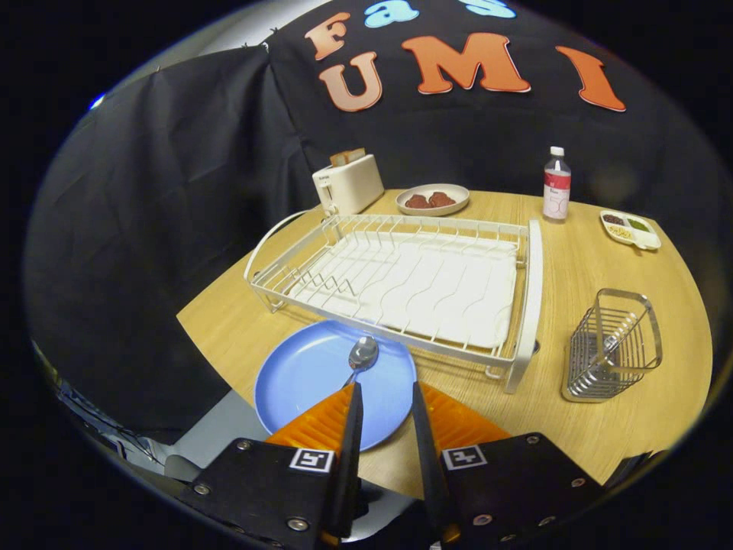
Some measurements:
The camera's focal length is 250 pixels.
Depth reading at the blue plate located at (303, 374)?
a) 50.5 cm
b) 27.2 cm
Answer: b
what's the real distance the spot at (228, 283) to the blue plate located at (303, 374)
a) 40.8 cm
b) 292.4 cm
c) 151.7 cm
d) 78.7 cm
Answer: a
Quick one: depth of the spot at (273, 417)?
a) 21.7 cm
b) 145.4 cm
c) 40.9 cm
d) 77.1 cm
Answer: a
